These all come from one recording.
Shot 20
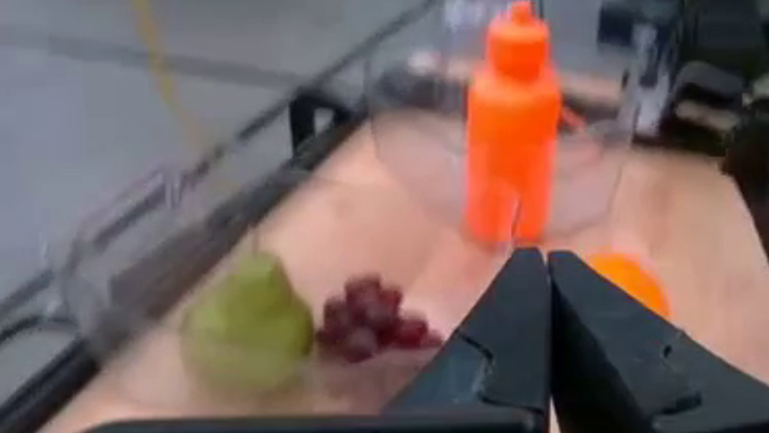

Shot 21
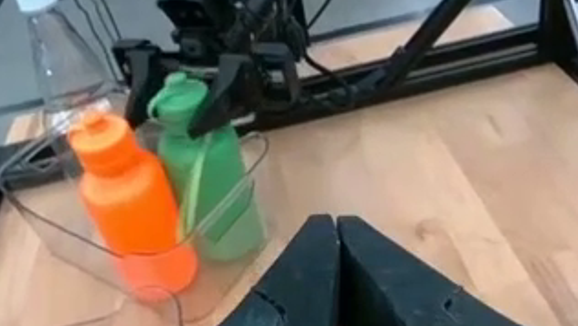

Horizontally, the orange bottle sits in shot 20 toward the right.
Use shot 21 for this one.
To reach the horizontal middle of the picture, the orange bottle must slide right.
